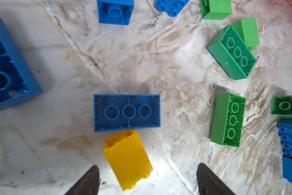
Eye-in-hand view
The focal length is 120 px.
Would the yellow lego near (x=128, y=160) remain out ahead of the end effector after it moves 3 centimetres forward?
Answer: No.
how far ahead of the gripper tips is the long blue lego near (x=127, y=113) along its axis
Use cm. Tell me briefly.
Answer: 4.3 centimetres forward.
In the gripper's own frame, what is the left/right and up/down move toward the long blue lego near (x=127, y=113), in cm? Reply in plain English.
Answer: Needs 1.9 centimetres left and 2.4 centimetres up to point at the long blue lego near (x=127, y=113).
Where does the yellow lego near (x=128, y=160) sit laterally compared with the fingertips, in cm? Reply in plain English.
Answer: 1.6 centimetres left to line up with the yellow lego near (x=128, y=160).
